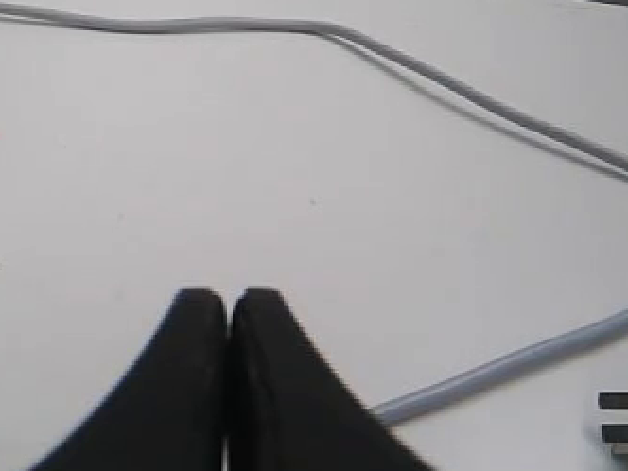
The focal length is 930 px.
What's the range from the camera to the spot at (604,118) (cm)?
The depth is 55.9 cm.

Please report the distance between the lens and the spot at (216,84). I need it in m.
The spot at (216,84) sits about 0.534 m away.

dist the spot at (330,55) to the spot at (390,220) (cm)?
~16.8 cm

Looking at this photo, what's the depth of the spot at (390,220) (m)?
The spot at (390,220) sits about 0.451 m away.

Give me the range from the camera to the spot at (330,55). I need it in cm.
Maybe 58.0 cm.

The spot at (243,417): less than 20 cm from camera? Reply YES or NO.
YES

